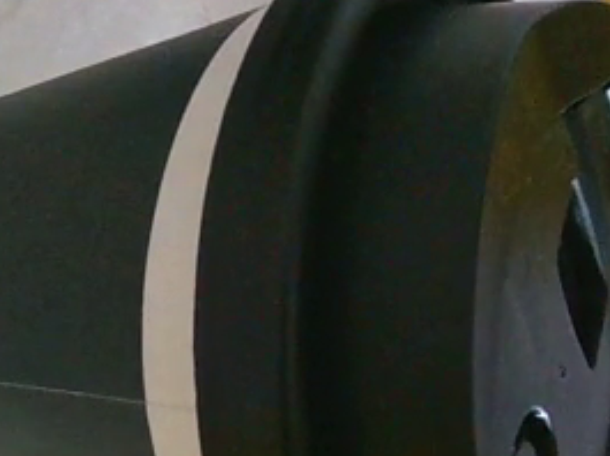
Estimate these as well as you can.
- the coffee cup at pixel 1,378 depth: 9.4 cm
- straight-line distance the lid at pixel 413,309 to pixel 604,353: 4.6 cm
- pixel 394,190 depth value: 8.0 cm
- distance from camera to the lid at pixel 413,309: 7.6 cm
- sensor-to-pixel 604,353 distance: 11.3 cm
